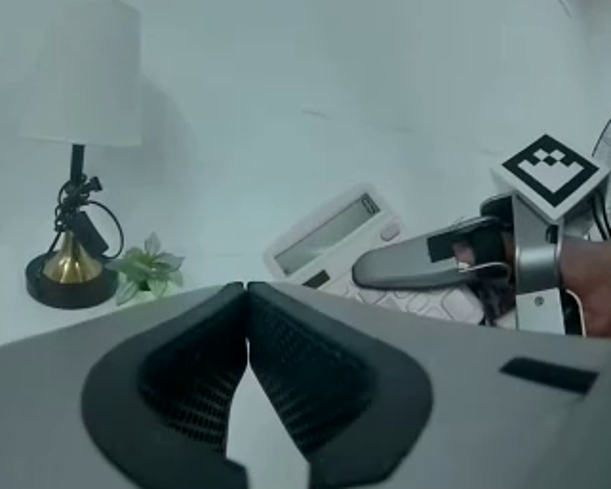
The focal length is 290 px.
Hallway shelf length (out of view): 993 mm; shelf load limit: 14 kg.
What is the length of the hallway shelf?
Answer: 993 mm
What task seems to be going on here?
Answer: Handling or pressing a calculator
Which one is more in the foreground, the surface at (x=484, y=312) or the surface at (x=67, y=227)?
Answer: the surface at (x=484, y=312)
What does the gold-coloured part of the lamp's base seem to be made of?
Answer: It looks like shiny, brass-coloured metal.
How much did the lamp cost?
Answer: The photo can't show what the lamp cost.
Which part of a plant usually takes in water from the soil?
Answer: The roots
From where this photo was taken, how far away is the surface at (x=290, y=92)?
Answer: 505 millimeters
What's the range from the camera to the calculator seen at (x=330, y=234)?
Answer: 254 millimeters
